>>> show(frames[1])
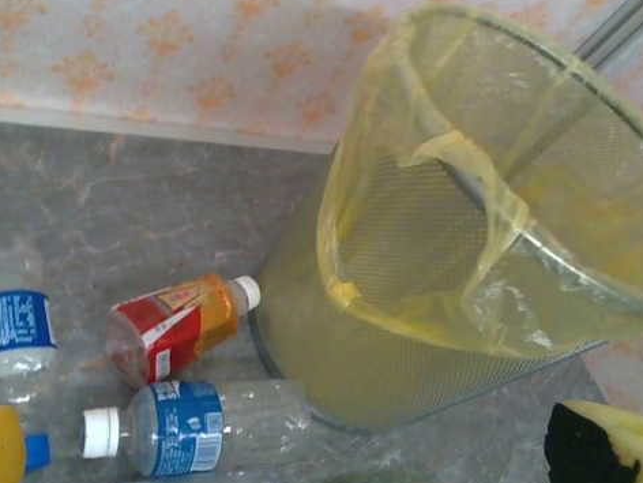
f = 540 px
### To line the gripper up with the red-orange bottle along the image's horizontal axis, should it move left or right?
left

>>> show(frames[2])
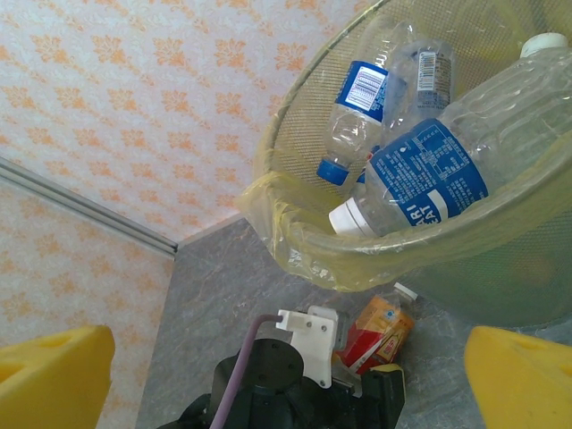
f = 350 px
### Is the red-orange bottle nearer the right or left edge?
right

